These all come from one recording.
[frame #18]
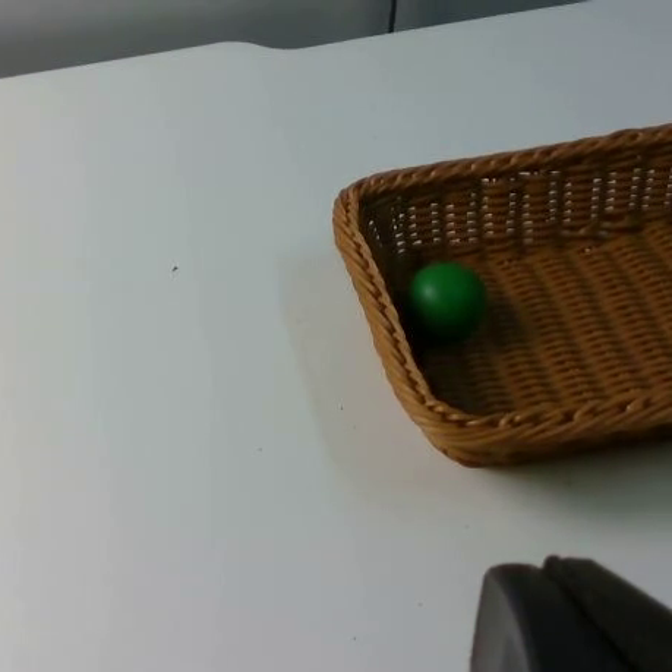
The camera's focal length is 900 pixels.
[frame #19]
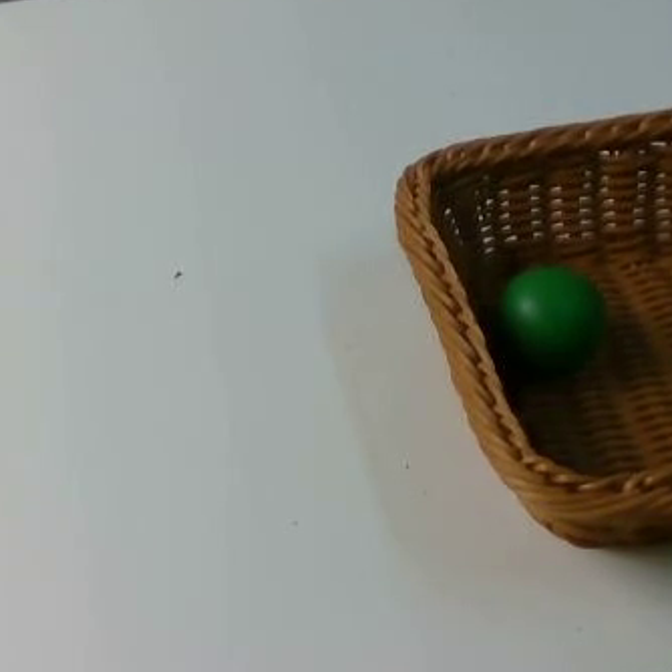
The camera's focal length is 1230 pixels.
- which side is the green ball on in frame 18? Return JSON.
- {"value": "right"}
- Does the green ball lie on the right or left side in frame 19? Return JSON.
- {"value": "right"}
